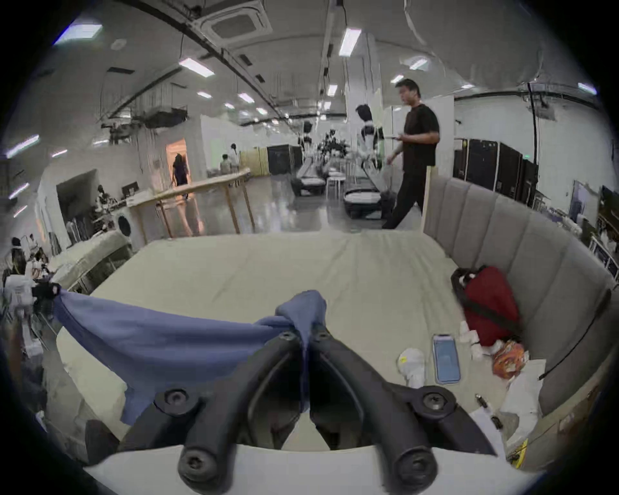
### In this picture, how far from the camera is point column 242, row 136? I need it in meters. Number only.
6.365

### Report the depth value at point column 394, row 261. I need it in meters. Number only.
0.728

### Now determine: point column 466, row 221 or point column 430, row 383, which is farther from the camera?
point column 466, row 221

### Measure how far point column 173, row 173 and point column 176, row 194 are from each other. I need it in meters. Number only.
6.071

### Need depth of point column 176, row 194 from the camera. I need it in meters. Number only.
1.666

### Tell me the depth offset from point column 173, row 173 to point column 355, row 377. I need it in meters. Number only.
-5.559

